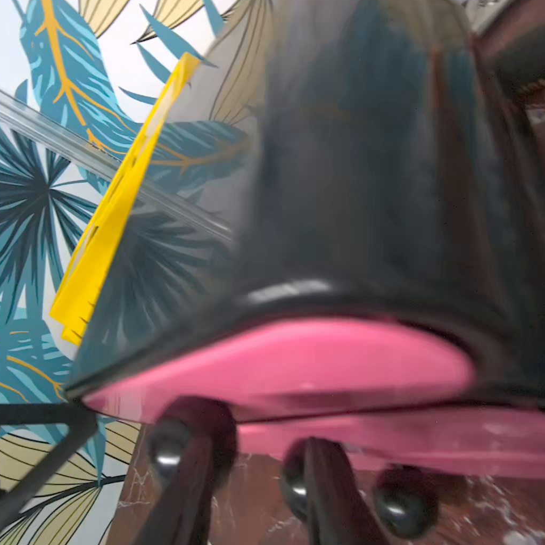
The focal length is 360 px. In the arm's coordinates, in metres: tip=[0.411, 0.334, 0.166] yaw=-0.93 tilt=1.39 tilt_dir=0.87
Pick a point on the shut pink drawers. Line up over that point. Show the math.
Shut pink drawers: at (307, 368)
Spot straight below the gripper: (521, 540)
Offset right in the image ≈ 0.030 m (measured parallel to the ground, though from here the point appears left of the landing spot)
Offset up in the image ≈ 0.007 m
Image right, in the arm's axes = (cos(yaw), sin(yaw)) = (cos(-0.93), sin(-0.93)) = (0.598, -0.802)
Image up, in the arm's axes = (-sin(yaw), cos(yaw)) = (0.802, 0.598)
Move = offset right × image right + offset up × image up = 0.030 × (0.598, -0.802) + 0.007 × (0.802, 0.598) = (0.024, -0.020) m
Goal = tip + move = (0.411, 0.334) + (0.024, -0.020) = (0.435, 0.314) m
Length of the move = √(0.024² + (-0.020)²) = 0.031 m
Already lined up (within 0.02 m)? 0.031 ≥ 0.02, so no
